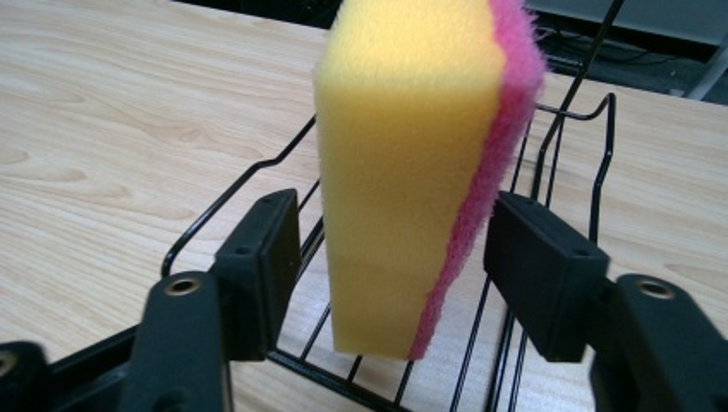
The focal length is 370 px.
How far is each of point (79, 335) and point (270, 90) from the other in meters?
0.204

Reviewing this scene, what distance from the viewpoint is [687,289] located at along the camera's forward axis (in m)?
0.185

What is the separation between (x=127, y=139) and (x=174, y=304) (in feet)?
0.798

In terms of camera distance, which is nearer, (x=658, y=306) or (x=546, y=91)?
(x=658, y=306)

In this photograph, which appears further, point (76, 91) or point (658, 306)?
point (76, 91)

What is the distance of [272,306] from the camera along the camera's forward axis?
7.8 cm

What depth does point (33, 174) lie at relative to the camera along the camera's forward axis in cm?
23.7

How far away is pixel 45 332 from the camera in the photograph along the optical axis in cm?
17.1

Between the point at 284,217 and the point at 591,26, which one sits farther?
the point at 591,26

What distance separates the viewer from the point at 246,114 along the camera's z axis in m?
0.276

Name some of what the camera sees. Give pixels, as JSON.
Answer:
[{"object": "yellow sponge", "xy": [404, 181]}]

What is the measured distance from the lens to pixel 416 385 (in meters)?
0.157

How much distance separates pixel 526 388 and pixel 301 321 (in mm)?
102

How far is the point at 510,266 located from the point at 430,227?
0.043 meters

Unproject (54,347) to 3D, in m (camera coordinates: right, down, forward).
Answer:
(-0.139, 0.064, 0.167)

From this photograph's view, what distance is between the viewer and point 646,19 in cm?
115.4

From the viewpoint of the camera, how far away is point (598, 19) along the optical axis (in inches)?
48.20

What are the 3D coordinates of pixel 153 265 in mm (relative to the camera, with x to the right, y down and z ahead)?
(-110, 31, 194)
